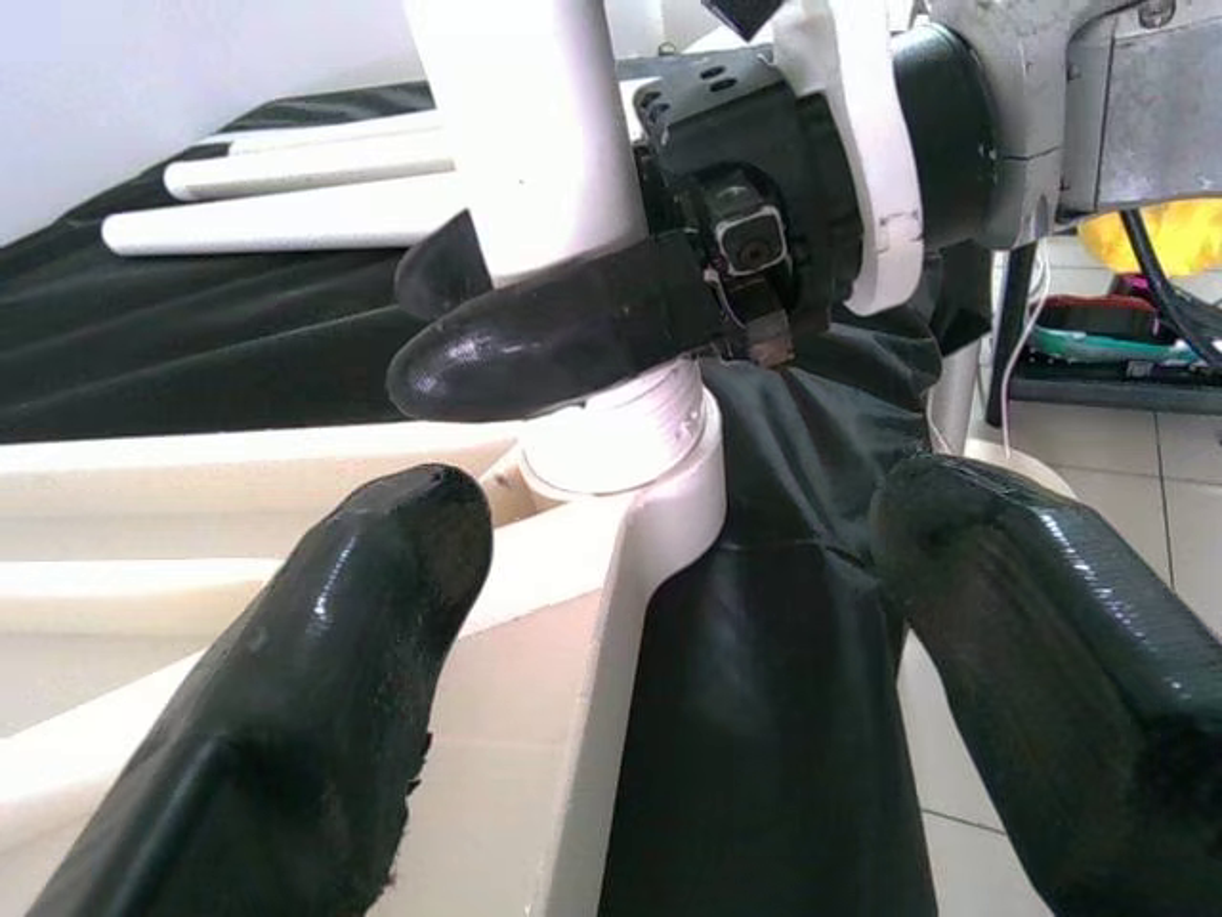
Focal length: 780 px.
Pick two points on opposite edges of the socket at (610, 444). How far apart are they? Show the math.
Real size ≈ 5.8 cm
Endpoints: (529, 480), (705, 403)
Size in the image = sqrt((705 - 529)^2 + (480 - 403)^2) = 192 px
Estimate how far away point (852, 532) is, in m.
0.256
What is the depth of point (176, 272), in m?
0.512
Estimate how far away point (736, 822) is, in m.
0.188
